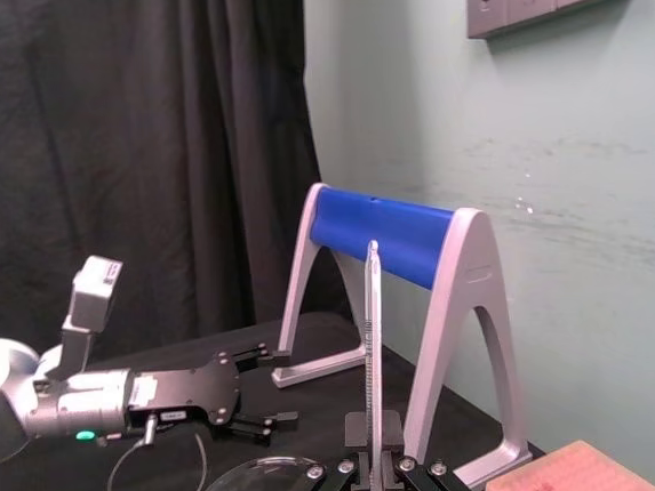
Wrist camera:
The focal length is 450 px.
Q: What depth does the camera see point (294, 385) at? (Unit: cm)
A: about 62.9 centimetres
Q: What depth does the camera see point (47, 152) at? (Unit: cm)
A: about 115.7 centimetres
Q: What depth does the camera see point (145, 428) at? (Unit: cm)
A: about 38.7 centimetres
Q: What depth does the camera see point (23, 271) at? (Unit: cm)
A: about 121.3 centimetres
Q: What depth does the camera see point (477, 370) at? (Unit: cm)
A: about 93.3 centimetres
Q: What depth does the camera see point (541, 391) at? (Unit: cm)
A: about 78.3 centimetres
